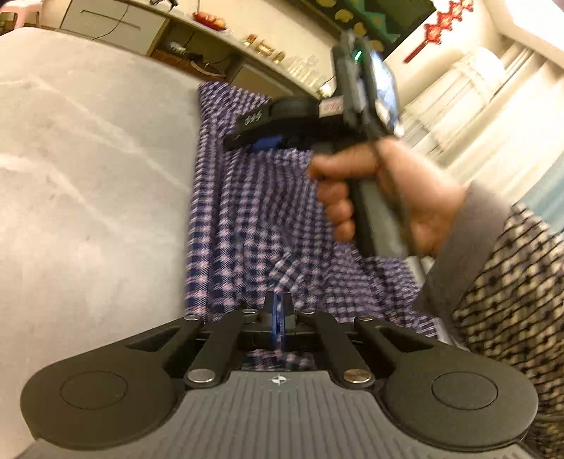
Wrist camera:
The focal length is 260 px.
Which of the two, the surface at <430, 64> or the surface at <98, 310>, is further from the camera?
The surface at <430, 64>
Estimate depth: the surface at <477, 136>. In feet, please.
5.2 feet
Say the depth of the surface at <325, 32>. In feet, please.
4.5 feet
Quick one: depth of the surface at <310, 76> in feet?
4.9 feet
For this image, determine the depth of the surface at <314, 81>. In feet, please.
5.0 feet
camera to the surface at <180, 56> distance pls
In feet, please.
3.8 feet
